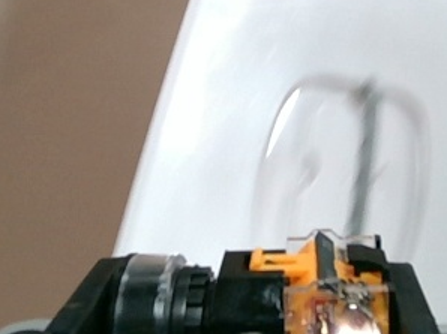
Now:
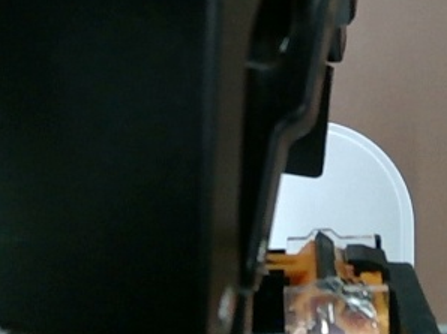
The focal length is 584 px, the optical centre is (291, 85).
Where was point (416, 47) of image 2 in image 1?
out of view
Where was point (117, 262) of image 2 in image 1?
moved
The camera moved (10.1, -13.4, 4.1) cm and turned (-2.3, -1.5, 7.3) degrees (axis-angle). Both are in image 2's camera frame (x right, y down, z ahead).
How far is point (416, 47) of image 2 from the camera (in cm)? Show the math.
Same point in image 1: out of view, so can't triangulate
Depth by eye: about 53.1 cm
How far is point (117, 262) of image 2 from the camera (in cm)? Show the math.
Same point in image 1: it moved, so can't triangulate
Depth by eye: about 8.8 cm
